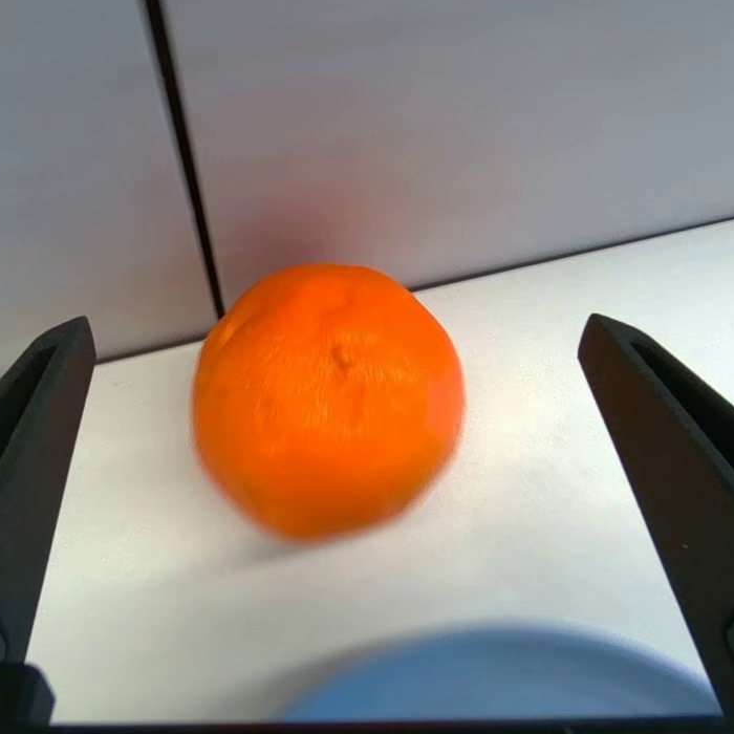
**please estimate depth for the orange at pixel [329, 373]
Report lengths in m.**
0.166 meters

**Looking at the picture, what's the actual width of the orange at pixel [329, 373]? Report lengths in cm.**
7.1 centimeters

